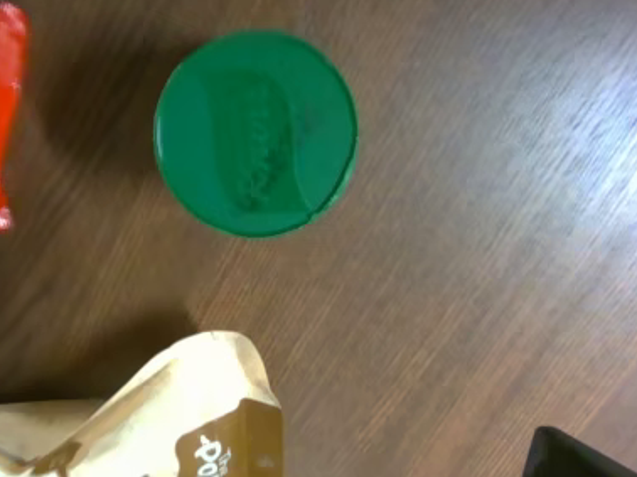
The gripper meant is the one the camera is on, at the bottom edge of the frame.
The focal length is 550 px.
lateral correction for the snack bag at [144, 471]	Left
EE-frame vertical error the green-lidded jar	3.4 centimetres up
